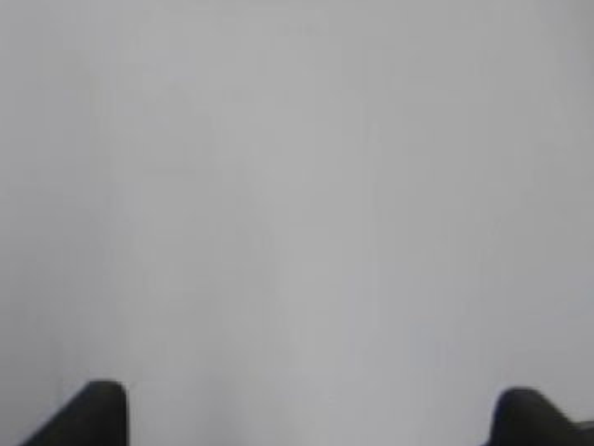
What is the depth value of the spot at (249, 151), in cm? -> About 42.4 centimetres
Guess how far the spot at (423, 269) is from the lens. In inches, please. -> About 15.7 inches
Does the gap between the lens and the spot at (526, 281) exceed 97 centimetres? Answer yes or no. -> No
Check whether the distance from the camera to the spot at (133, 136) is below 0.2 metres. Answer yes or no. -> No
